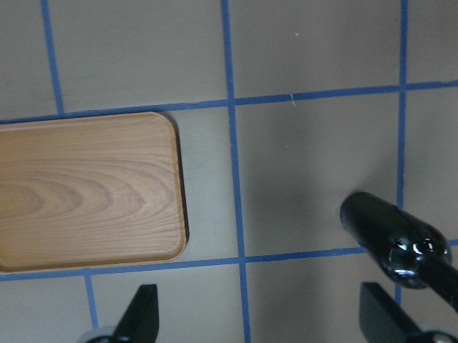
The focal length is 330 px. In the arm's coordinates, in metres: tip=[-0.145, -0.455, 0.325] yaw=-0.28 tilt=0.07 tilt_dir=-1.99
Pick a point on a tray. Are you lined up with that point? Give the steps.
Tray: at (91, 189)
Going straight down, the gripper lands at: (241, 173)
Offset right in the image ~ -0.222 m
Offset up in the image ~ -0.022 m
Image right, in the arm's axes = (cos(yaw), sin(yaw)) = (cos(-0.28), sin(-0.28)) = (0.961, -0.276)
Image up, in the arm's axes = (-sin(yaw), cos(yaw)) = (0.276, 0.961)
Move = offset right * image right + offset up * image up = -0.222 * (0.961, -0.276) + (-0.022) * (0.276, 0.961) = (-0.219, 0.040) m
Target = tip + move = (-0.145, -0.455) + (-0.219, 0.040) = (-0.364, -0.415) m
Length of the move = sqrt((-0.219)**2 + 0.040**2) = 0.223 m
Lined up (within 0.02 m)? 0.223 >= 0.02, so no
